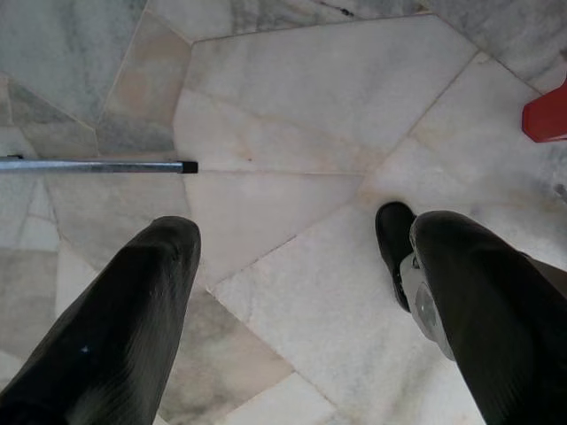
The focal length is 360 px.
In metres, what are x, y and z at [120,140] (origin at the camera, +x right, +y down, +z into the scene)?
(-0.328, -0.142, 0.705)

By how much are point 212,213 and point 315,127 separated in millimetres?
254

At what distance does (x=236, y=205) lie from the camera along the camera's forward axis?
2.222 ft

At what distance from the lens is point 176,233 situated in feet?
0.290

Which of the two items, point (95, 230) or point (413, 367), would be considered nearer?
point (413, 367)

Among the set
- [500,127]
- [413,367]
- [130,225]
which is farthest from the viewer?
[130,225]

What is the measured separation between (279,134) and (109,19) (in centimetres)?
39.4

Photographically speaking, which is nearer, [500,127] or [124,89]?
[500,127]

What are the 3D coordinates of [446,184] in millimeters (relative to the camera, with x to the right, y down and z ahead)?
(271, -47, 606)

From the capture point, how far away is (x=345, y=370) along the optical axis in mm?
675

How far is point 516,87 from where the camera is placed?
570 mm

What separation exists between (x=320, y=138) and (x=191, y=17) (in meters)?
0.321

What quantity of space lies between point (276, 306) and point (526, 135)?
520 mm

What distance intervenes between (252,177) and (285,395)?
0.433 meters

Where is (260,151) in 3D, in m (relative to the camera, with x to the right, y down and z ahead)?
(-0.048, -0.110, 0.655)

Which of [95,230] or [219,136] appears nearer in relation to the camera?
[219,136]

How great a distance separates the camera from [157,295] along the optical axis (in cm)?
7.0

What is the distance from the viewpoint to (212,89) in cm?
65.7

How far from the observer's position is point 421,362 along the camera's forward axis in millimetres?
644

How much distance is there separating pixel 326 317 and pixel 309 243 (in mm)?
144

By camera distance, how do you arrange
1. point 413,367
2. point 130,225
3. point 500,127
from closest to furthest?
point 500,127 < point 413,367 < point 130,225

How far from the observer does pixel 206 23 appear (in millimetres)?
641

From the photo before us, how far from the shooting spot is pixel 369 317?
2.141 feet
